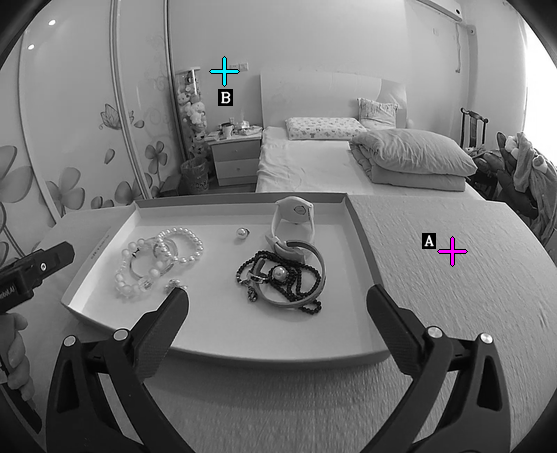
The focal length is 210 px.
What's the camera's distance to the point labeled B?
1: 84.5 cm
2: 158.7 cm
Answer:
2: 158.7 cm
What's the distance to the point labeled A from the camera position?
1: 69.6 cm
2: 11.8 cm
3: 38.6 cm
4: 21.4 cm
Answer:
4: 21.4 cm
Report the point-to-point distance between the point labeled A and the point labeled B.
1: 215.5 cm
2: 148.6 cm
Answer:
1: 215.5 cm
